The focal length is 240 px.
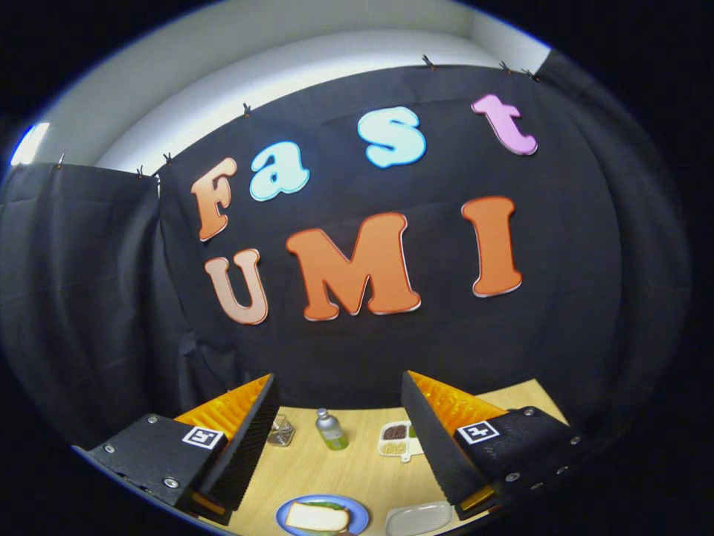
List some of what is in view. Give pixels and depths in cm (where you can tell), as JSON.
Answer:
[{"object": "pale grey tray", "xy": [420, 517]}, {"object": "small metal toaster", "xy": [282, 430], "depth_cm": 55.6}, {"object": "blue plate", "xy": [286, 510]}, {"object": "small bottle", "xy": [329, 429], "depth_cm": 46.3}, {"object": "wooden table", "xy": [341, 470]}, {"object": "white divided dish", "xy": [398, 440], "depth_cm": 49.8}]

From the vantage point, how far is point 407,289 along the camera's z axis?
669 mm

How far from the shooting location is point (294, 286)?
771 mm

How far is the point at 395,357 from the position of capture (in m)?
0.718

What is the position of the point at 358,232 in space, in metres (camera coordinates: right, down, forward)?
(0.004, -0.115, 0.684)

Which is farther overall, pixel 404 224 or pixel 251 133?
pixel 251 133

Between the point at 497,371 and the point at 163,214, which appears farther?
the point at 163,214

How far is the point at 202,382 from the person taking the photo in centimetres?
90.4

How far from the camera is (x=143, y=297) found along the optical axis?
806 millimetres

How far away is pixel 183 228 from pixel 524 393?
1.540 m

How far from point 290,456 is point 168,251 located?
115.5 centimetres

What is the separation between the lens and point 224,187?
796 millimetres

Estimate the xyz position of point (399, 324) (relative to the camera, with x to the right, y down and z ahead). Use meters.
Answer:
(0.128, 0.191, 0.695)

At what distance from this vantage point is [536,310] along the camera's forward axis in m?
0.579

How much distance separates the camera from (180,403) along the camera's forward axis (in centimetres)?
75.8

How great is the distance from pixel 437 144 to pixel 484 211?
251mm

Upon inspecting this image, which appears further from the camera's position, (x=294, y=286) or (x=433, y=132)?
(x=294, y=286)

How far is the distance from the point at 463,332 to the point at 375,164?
23.92 inches
